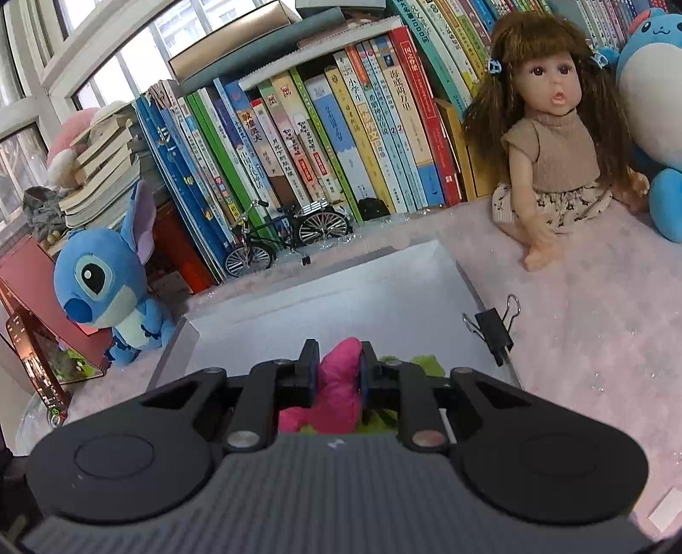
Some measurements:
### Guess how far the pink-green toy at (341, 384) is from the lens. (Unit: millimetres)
120 mm

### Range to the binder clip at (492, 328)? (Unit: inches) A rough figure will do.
7 in

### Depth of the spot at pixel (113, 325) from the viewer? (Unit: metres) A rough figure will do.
0.32 m

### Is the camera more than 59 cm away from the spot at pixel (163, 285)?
no

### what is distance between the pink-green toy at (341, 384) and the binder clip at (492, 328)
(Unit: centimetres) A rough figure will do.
11 cm

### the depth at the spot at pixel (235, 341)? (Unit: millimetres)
317 mm

